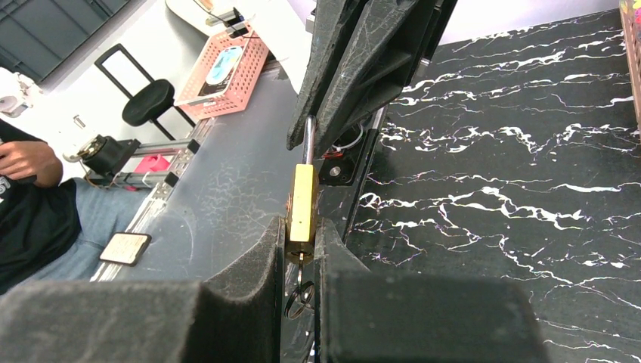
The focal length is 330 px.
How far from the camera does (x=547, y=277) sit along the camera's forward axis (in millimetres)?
343

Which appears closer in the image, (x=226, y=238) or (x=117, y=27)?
(x=226, y=238)

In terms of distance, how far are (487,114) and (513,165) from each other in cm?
10.8

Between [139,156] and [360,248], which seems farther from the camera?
[139,156]

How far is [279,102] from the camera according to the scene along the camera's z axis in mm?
815

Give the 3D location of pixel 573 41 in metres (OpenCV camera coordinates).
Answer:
(0.399, -0.227, 0.512)

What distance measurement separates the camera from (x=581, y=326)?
30.8 centimetres

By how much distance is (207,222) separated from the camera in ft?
2.180

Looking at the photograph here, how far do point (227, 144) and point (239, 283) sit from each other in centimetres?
77.2

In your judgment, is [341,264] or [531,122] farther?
[531,122]

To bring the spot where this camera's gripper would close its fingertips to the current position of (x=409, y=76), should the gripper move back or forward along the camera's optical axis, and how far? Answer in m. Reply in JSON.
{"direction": "forward", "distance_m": 0.040}

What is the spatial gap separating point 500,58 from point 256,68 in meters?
0.620

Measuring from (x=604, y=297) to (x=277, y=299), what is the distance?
1.206 feet

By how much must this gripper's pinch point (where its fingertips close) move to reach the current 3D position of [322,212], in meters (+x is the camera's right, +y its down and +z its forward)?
(0.010, 0.028, 0.390)

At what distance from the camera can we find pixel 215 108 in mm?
888

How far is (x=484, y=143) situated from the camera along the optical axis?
47.6 cm

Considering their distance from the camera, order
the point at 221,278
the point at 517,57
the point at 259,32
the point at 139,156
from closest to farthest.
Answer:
the point at 221,278
the point at 259,32
the point at 517,57
the point at 139,156

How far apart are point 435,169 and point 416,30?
349 mm

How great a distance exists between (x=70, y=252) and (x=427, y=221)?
0.952 meters

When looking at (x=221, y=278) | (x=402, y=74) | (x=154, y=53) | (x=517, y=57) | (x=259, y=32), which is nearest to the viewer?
(x=221, y=278)

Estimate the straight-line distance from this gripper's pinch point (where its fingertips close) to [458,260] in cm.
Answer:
31.0

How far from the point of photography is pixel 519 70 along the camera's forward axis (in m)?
0.526

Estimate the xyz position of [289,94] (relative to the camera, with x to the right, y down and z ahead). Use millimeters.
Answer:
(-79, -223, 814)

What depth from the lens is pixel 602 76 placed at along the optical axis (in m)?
0.453

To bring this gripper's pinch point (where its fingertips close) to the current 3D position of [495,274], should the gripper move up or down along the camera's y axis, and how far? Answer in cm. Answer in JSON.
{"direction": "down", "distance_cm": 8.3}

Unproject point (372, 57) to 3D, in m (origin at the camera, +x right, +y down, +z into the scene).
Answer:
(0.023, -0.057, 0.146)

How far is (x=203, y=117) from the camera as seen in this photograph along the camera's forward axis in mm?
941
